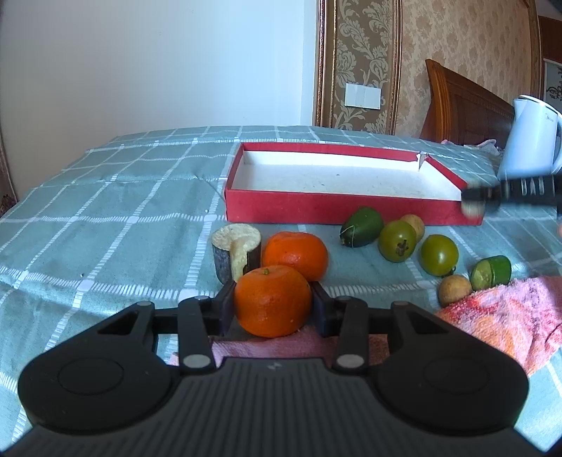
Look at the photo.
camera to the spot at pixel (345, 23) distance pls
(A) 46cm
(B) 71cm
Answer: B
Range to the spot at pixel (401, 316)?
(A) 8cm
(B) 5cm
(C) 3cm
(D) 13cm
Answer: A
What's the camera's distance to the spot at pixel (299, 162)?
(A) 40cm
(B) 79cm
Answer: A
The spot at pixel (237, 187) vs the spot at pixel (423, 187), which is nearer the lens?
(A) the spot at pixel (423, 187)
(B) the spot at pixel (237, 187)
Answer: B
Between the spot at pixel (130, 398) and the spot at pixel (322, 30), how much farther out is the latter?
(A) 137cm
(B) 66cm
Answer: B
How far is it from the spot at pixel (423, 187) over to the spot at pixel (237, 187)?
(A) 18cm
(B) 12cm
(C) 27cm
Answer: C
